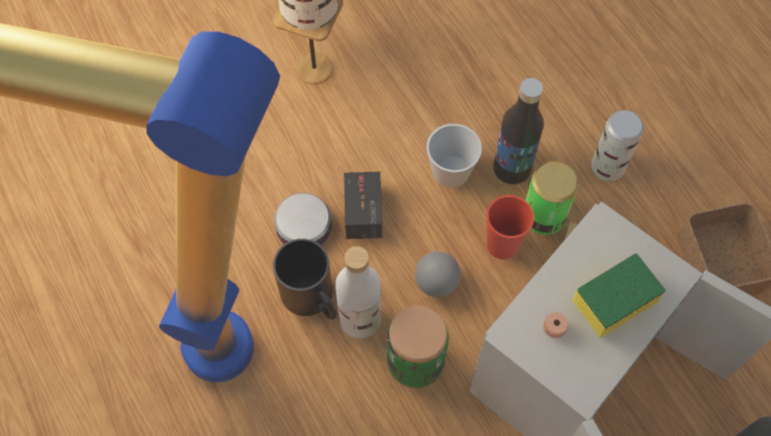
Q: Which sits closer to the camera, point [614, 186] or the bottle located at [358, 295], in this frame?
[A] point [614, 186]
[B] the bottle located at [358, 295]
A: [B] the bottle located at [358, 295]
Q: Looking at this photo, what's the depth of the can located at [616, 145]?
[A] 1.5 metres
[B] 0.4 metres
[C] 0.6 metres
[D] 0.9 metres
A: [A] 1.5 metres
Q: Taking 0.9 metres as the threshold, is the bin located at [729, 246] beyond it from the camera?
[A] Yes
[B] No
A: [A] Yes
Q: Estimate how far from the lens the box located at [363, 205] is.
[A] 1.5 metres
[B] 0.7 metres
A: [A] 1.5 metres
Q: Point [520, 283] — depth?
[A] 1.5 metres
[B] 3.1 metres
[C] 0.7 metres
A: [A] 1.5 metres
Q: Is the separation between point [254, 154] and the camera under 3 metres?
[A] Yes
[B] No
A: [A] Yes
Q: In this picture, how far from the camera is point [695, 153]?
[A] 2.9 metres
[B] 1.6 metres
A: [B] 1.6 metres
Q: How far is point [292, 207] from me, looking through this camera?
[A] 1.5 metres
[B] 2.8 metres
A: [A] 1.5 metres
